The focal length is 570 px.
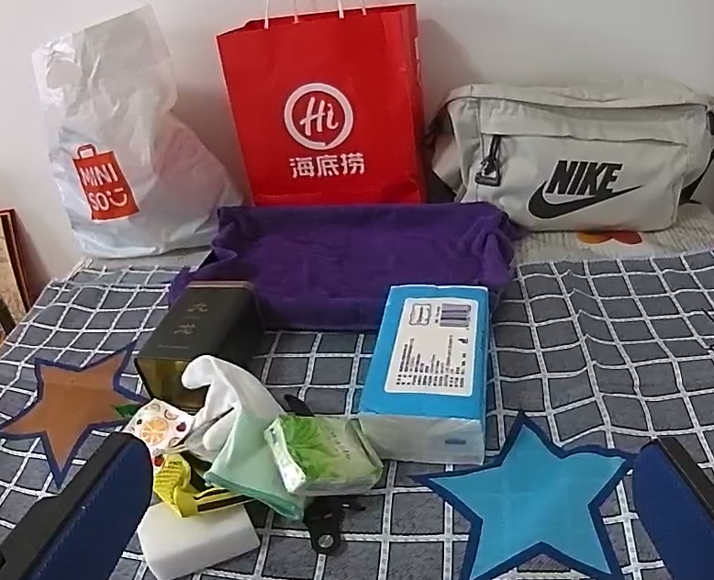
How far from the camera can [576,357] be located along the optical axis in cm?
47.9

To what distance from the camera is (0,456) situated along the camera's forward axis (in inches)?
17.95

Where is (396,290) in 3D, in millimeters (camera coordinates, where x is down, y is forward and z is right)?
(0, 512, 35)

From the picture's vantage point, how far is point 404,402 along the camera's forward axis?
397 millimetres

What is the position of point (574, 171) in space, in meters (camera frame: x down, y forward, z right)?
(-0.141, 0.626, 0.257)

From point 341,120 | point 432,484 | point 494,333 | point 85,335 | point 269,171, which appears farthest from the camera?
point 269,171

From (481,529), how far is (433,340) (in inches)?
6.11

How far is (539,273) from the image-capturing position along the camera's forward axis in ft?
1.962

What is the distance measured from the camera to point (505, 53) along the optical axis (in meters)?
0.704

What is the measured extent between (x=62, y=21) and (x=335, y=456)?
31.27 inches

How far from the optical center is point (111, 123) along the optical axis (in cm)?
61.3

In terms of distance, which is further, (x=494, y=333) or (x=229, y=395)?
(x=494, y=333)

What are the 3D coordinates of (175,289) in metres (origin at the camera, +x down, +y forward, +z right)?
(0.000, 0.595, -0.197)

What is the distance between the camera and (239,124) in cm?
68.9

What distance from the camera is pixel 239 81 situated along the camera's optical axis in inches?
25.77

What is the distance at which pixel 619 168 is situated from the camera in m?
0.615

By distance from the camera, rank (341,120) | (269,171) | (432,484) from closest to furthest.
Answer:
1. (432,484)
2. (341,120)
3. (269,171)

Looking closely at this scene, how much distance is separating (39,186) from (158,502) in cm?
77.5

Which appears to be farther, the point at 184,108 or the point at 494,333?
the point at 184,108

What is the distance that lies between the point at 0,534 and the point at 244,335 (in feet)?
0.975

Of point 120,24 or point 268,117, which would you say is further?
point 268,117

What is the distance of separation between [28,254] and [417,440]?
945 millimetres

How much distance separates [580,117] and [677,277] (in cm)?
22.2
